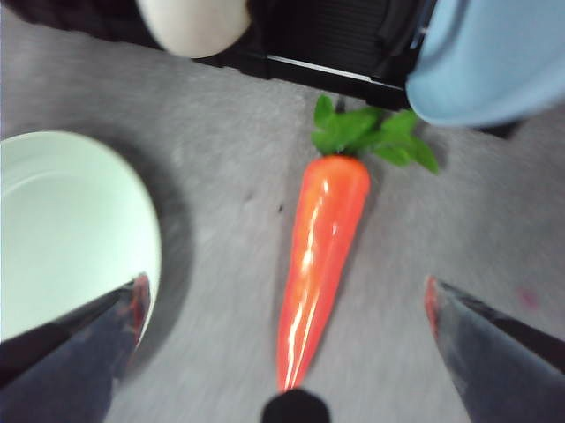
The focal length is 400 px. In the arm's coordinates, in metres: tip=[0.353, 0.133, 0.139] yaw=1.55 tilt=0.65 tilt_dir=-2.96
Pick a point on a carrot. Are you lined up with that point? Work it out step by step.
Carrot: pixel (318, 256)
Where the gripper would land if lowered straight down: (313, 300)
Error right in the image ~ 0.003 m
Error up in the image ~ 0.025 m
Image right, in the arm's axes = (cos(yaw), sin(yaw)) = (cos(1.55), sin(1.55)) = (0.021, 1.000)
Image up, in the arm's axes = (-sin(yaw), cos(yaw)) = (-1.000, 0.021)
Move = error right * image right + error up * image up = 0.003 * (0.021, 1.000) + 0.025 * (-1.000, 0.021) = (-0.025, 0.004) m
New position = tip + move = (0.353, 0.133) + (-0.025, 0.004) = (0.328, 0.137) m
Length of the move = sqrt((-0.025)**2 + 0.004**2) = 0.025 m
Lined up (within 0.02 m)? 0.025 >= 0.02, so no
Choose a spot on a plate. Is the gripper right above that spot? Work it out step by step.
Plate: pixel (62, 229)
Where the gripper would land if lowered straight down: (313, 300)
Error right in the image ~ -0.186 m
Error up in the image ~ 0.051 m
Image right, in the arm's axes = (cos(yaw), sin(yaw)) = (cos(1.55), sin(1.55)) = (0.021, 1.000)
Image up, in the arm's axes = (-sin(yaw), cos(yaw)) = (-1.000, 0.021)
Move = error right * image right + error up * image up = -0.186 * (0.021, 1.000) + 0.051 * (-1.000, 0.021) = (-0.055, -0.185) m
New position = tip + move = (0.353, 0.133) + (-0.055, -0.185) = (0.298, -0.052) m
Length of the move = sqrt((-0.055)**2 + (-0.185)**2) = 0.193 m
Lined up (within 0.02 m)? 0.193 >= 0.02, so no
